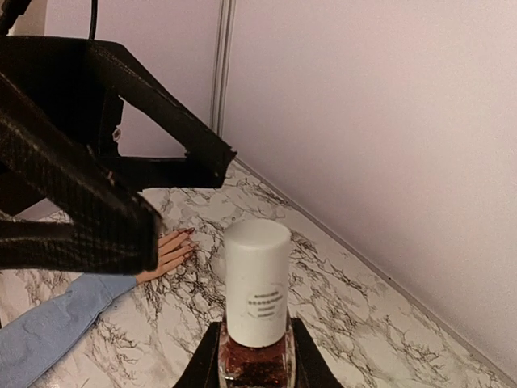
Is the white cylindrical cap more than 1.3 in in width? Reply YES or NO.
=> NO.
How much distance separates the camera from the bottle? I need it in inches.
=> 3 in.
